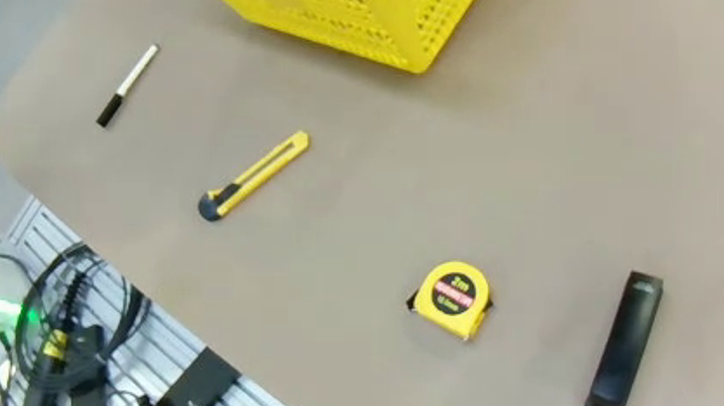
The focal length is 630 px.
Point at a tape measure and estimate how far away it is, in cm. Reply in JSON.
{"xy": [454, 295], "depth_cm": 53.5}
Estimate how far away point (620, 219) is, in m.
0.534
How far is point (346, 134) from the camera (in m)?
0.664
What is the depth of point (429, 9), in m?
0.584
